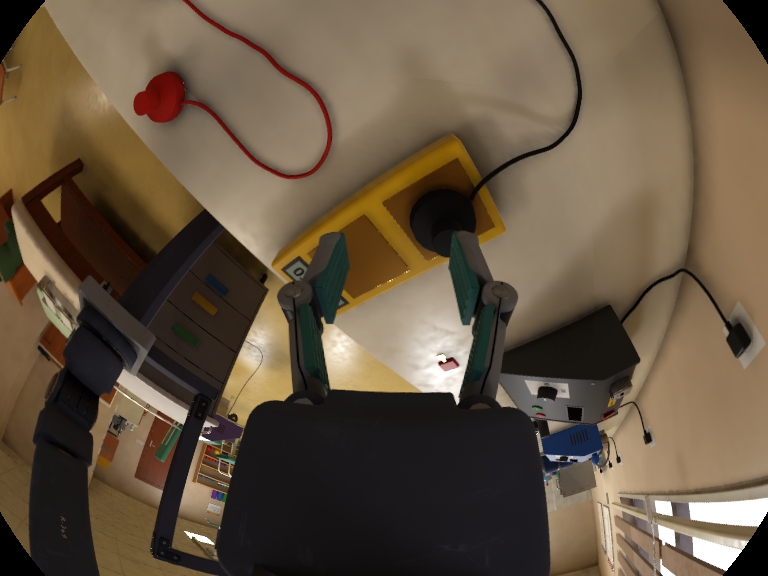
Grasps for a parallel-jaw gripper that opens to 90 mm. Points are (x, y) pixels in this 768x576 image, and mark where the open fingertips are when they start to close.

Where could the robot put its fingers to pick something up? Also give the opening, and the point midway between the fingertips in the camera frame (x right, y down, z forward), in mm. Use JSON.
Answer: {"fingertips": [[432, 365], [460, 355]], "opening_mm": 51, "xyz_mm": [101, 117, 413]}

